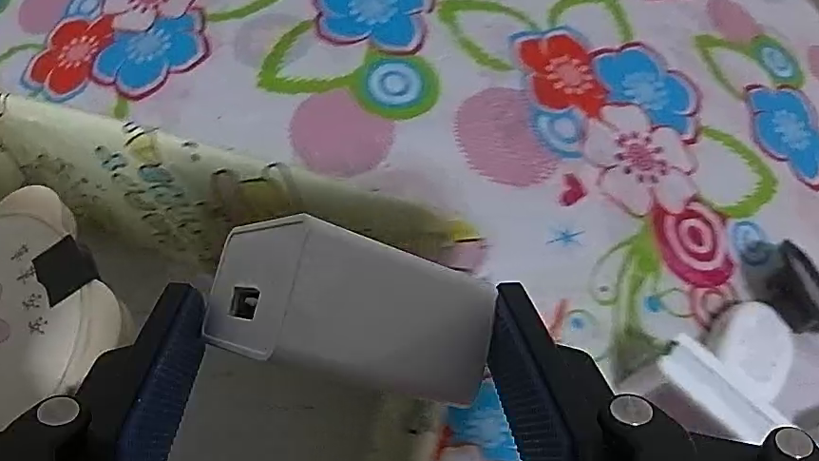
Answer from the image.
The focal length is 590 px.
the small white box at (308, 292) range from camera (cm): 9.5
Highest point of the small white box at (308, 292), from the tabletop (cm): 15.5
